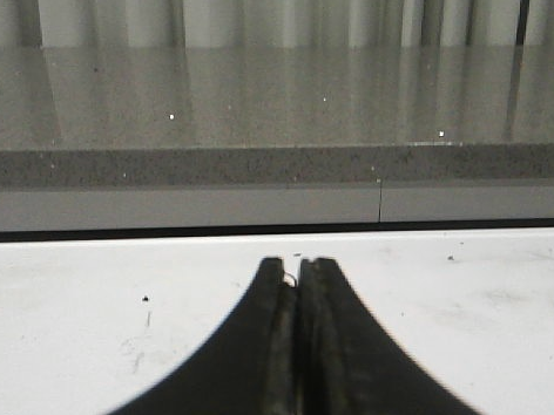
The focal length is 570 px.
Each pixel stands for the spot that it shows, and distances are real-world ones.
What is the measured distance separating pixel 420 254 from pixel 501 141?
0.462 ft

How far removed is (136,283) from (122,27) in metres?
0.691

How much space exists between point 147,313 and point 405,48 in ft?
2.538

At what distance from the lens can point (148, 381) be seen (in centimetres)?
40.3

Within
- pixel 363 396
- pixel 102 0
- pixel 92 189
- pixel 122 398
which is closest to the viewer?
pixel 363 396

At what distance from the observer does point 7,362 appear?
0.426 metres

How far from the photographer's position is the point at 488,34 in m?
1.069

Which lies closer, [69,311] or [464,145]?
[69,311]

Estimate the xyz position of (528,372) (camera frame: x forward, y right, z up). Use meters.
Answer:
(0.401, 0.174, -0.113)

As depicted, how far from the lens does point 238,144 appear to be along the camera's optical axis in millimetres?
567

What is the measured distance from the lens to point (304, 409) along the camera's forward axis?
3.81 inches

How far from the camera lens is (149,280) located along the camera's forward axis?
52.3 cm

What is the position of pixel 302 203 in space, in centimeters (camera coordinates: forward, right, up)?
(59.8, 2.6, 0.4)

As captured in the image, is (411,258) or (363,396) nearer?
(363,396)

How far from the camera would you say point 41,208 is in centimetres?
59.6

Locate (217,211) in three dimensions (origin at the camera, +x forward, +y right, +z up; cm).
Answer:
(60.1, -6.1, -0.4)

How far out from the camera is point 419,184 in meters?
0.588

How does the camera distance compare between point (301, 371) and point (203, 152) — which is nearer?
point (301, 371)

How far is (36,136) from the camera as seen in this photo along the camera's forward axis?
1.967 feet

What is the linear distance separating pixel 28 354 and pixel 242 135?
279 mm

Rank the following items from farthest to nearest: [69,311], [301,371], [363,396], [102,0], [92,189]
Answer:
1. [102,0]
2. [92,189]
3. [69,311]
4. [301,371]
5. [363,396]

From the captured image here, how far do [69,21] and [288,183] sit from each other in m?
0.697

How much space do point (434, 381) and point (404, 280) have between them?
44.9 centimetres
